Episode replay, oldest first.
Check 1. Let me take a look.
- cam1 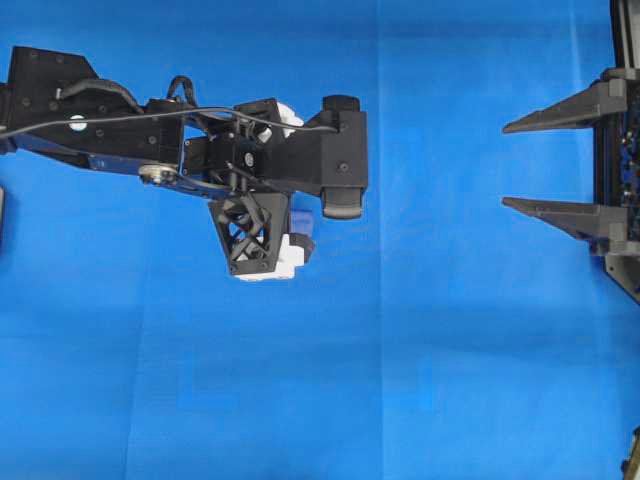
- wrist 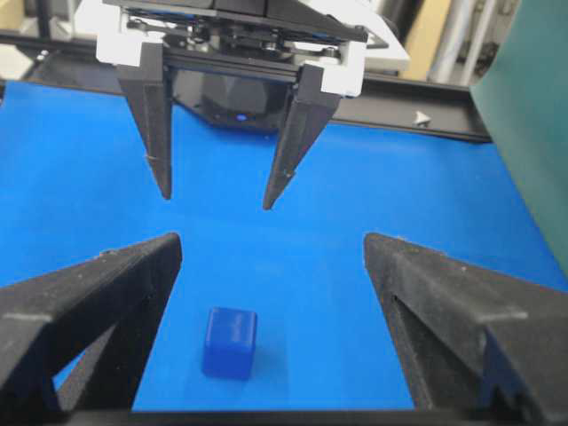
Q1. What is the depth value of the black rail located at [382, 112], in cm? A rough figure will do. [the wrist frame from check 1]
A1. 86 centimeters.

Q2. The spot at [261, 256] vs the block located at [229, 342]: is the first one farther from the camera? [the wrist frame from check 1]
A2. Yes.

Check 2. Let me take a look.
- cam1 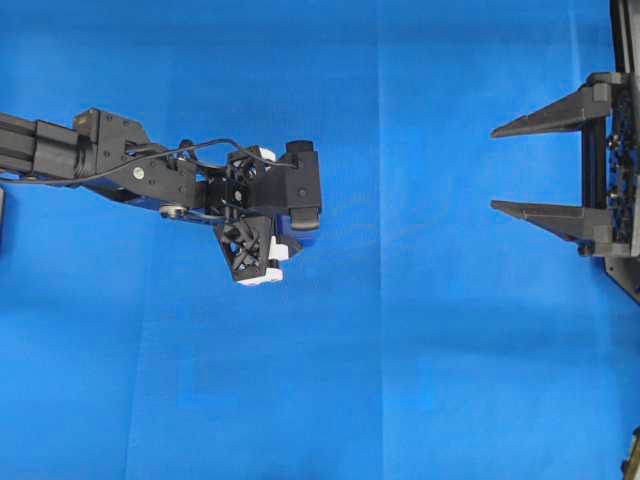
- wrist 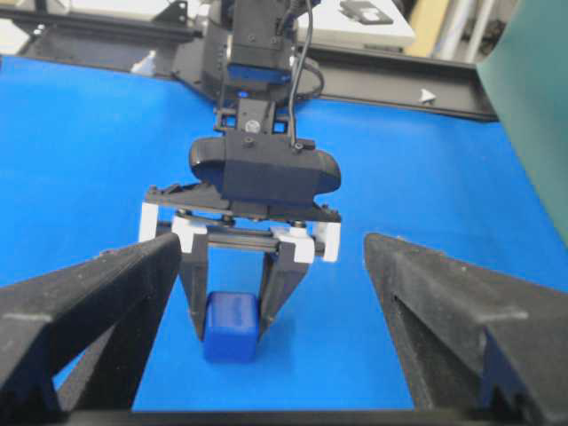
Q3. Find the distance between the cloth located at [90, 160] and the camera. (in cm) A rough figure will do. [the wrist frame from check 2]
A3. 61 centimeters.

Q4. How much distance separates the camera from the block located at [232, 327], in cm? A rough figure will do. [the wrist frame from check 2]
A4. 42 centimeters.

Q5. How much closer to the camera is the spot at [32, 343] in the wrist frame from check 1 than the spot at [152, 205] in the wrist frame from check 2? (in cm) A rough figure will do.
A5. 30 centimeters.

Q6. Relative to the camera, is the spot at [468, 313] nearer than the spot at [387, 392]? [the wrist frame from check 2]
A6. Yes.

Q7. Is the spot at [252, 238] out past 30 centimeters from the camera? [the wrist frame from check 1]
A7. Yes.

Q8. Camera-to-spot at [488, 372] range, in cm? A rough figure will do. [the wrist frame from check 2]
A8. 9 centimeters.

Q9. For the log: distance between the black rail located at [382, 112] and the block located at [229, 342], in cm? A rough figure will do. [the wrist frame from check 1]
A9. 54 centimeters.

